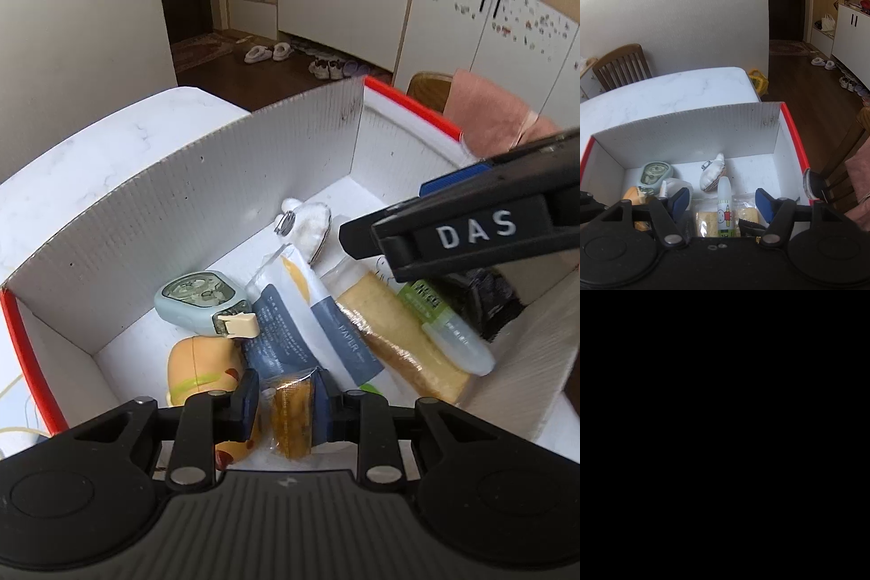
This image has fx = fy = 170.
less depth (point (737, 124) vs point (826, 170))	point (737, 124)
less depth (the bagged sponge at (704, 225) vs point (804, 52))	the bagged sponge at (704, 225)
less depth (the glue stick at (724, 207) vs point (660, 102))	the glue stick at (724, 207)
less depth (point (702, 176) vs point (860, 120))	point (702, 176)
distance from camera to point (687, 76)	44.6 cm
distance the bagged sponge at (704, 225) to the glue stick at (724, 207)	3.9 cm
